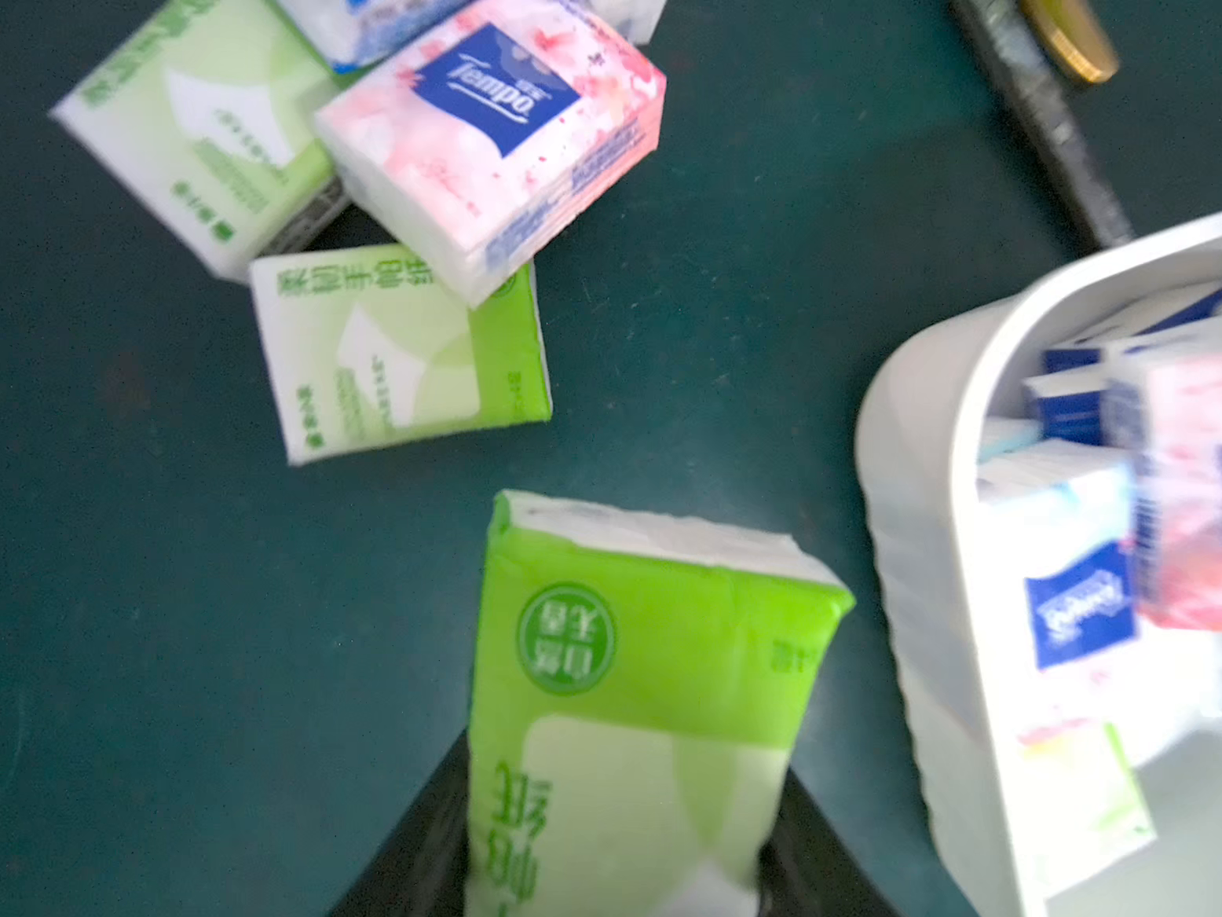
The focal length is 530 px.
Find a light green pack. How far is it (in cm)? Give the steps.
Location: (656, 626)
Edges: (471, 714), (790, 750)
Apparent span = sqrt((790 - 471)**2 + (750 - 714)**2) = 321 px
Real span ~ 4.0 cm
Depth = focal length * real span / apparent span = 530 * 4.0 / 321 = 6.6 cm
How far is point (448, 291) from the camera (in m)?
0.141
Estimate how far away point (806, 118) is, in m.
0.179
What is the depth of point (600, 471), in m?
0.182
